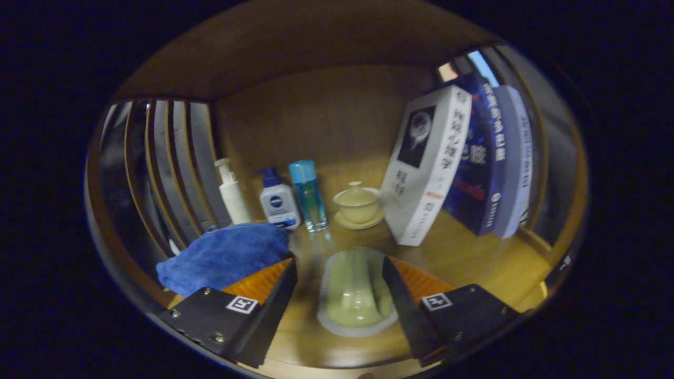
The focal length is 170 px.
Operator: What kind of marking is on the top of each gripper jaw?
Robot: Each jaw has a square black-and-white marker on it.
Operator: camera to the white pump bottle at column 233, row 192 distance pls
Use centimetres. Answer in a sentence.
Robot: The distance between the lens and the white pump bottle at column 233, row 192 is 28.9 cm.
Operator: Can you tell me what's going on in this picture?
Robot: A two-jawed gripper reaches into a wooden shelf space holding a pale green object, a lidded cup, bottles, a blue cloth and some books.
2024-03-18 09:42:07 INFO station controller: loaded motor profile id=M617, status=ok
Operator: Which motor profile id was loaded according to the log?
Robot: M617
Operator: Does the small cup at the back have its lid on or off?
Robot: Its lid is on.
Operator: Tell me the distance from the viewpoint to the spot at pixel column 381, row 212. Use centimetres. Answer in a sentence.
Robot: From the look of it, the spot at pixel column 381, row 212 is 28.0 cm from the camera.
